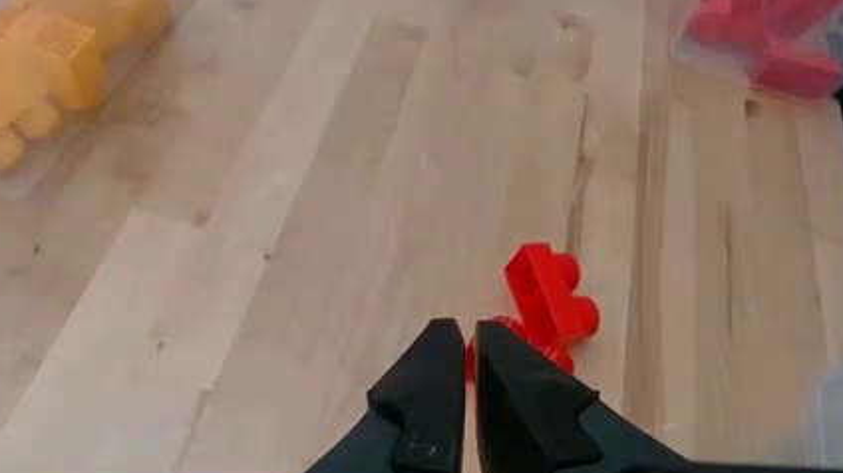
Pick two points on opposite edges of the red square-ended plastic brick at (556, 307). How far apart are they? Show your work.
Physical span: about 6.6 cm
Edges: (530, 245), (572, 344)
Span in the image = sqrt((572 - 530)^2 + (344 - 245)^2) = 108 px
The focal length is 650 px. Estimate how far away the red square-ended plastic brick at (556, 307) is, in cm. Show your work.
Distance = focal length * physical span / span in the image = 650 * 6.6 / 108 = 39.7 cm
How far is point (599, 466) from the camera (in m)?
0.060
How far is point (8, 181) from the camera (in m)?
0.416
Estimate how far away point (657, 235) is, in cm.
46.8
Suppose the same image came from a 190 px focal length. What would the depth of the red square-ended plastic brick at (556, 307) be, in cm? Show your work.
Distance = focal length * physical span / span in the image = 190 * 6.6 / 108 = 11.6 cm
